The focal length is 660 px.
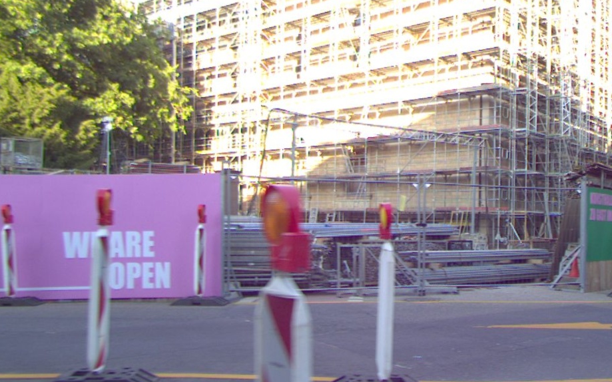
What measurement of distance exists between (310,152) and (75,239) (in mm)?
33817

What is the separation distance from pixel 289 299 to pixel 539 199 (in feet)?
107

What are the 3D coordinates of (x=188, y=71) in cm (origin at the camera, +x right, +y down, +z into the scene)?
(-891, -887, 5304)

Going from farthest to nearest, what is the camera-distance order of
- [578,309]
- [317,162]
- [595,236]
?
[317,162]
[595,236]
[578,309]

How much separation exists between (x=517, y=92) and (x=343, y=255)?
2529 cm

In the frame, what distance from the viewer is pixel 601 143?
158ft

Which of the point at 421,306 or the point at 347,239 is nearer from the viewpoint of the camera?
the point at 421,306

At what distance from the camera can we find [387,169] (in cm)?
3741

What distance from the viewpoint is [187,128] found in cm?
5340

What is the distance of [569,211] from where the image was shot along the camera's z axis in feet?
49.1

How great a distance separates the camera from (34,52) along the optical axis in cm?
3967

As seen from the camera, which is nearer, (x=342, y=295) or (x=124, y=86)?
(x=342, y=295)

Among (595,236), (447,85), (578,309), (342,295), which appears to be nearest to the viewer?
(578,309)

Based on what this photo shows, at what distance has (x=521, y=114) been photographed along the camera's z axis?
37.8 meters

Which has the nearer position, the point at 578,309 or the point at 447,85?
the point at 578,309

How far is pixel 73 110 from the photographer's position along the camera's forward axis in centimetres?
3752

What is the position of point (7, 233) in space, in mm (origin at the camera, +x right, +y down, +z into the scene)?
(-4614, 654, 10954)

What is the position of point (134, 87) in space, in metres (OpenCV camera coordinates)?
(-10.55, -6.16, 43.05)

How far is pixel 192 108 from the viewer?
2081 inches

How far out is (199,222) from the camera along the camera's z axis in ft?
35.2

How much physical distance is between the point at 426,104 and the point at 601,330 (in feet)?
101

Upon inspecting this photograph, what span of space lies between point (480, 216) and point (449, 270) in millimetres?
22282

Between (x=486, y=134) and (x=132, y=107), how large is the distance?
910 inches
